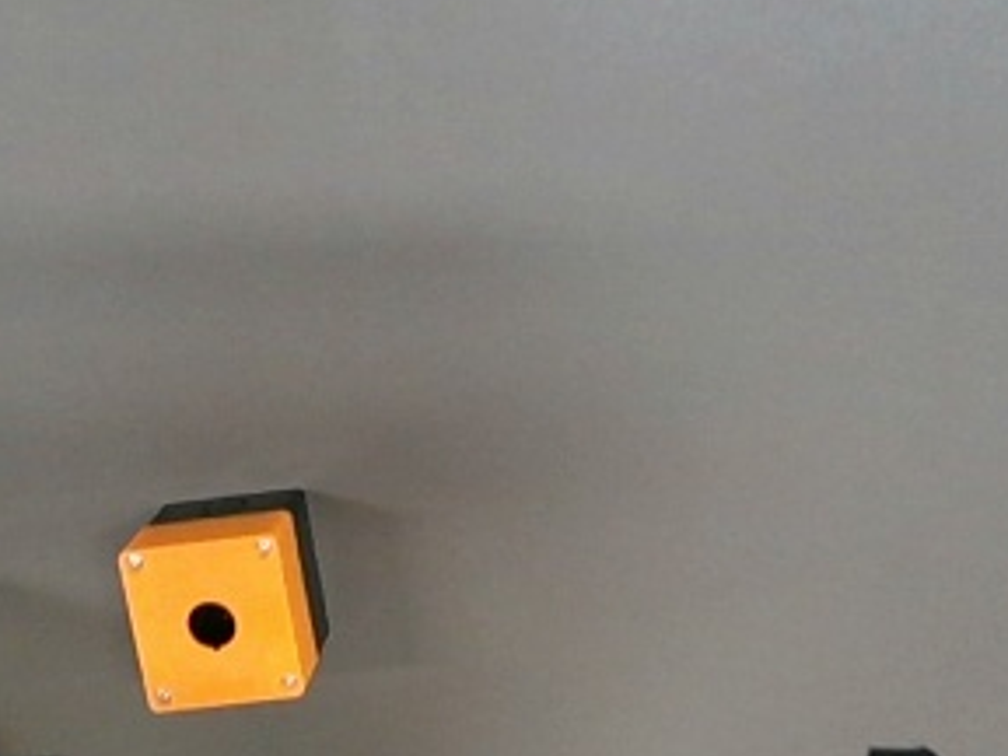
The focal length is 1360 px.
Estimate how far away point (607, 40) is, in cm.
60.5
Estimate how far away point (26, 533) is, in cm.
65.3
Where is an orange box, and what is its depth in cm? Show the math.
Location: (218, 579)
Edges: (209, 503), (239, 700)
Size in pixels = √((239 - 209)² + (700 - 503)²) = 199 px
Real size ≈ 8.9 cm
Distance = focal length · real size / size in pixels = 1360 · 8.9 / 199 = 60.8 cm
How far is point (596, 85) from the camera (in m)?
0.609
